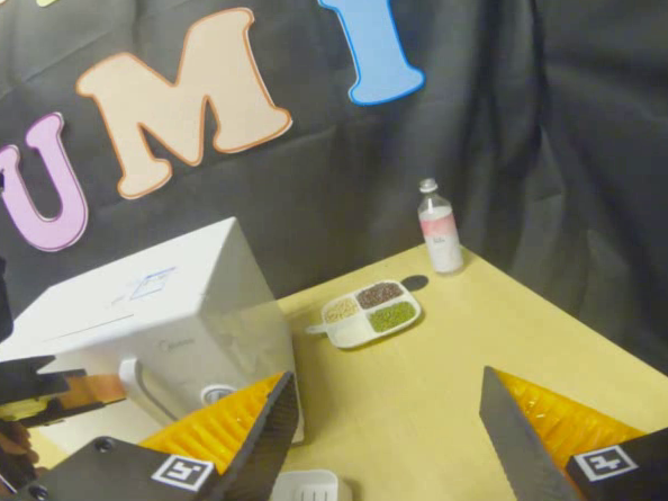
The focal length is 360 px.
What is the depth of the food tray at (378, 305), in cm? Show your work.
Real size ≈ 17.8 cm
Edge pixels: (314, 334), (413, 297)
Apparent size = √((413 - 314)² + (334 - 297)²) = 106 px
Distance from the camera = focal length · real size / apparent size = 360 · 17.8 / 106 = 60.5 cm
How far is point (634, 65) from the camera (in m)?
0.488
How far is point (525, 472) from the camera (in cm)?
7.9
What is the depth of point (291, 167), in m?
0.643
